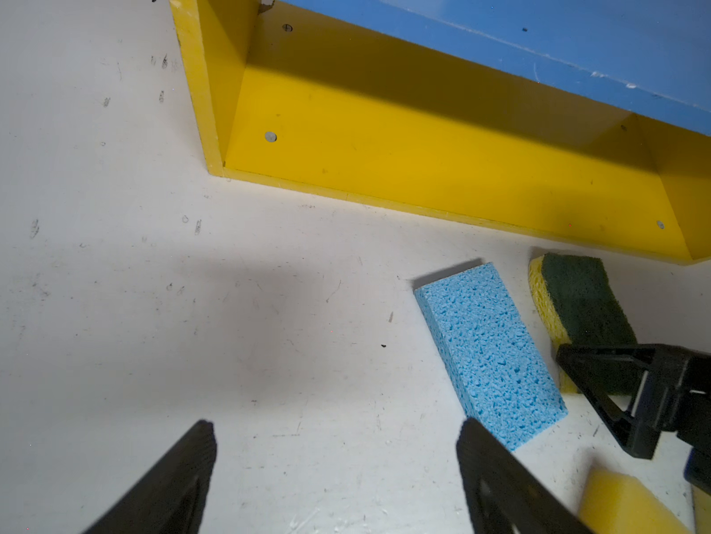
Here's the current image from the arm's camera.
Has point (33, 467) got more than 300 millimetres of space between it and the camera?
No

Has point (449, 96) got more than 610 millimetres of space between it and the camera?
No

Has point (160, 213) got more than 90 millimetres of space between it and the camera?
Yes

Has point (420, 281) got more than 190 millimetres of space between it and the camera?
Yes

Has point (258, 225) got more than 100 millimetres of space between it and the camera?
Yes

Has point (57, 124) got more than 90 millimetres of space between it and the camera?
Yes

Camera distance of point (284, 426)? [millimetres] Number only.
191

